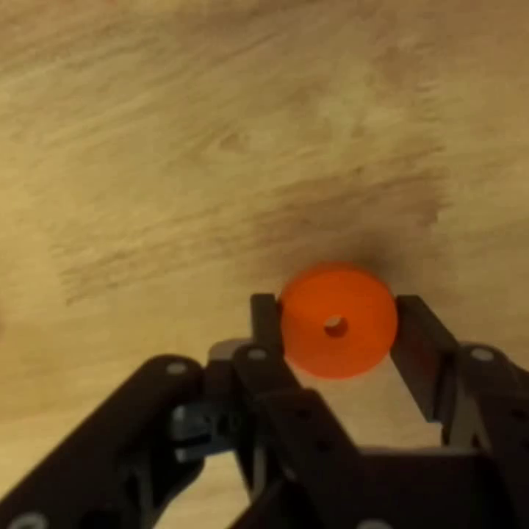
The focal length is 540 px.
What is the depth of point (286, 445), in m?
0.088
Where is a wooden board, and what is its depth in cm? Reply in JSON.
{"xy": [135, 153], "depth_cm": 17.8}
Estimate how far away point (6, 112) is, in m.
0.175
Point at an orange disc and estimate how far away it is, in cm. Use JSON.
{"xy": [338, 302], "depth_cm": 15.6}
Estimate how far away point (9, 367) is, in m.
0.200
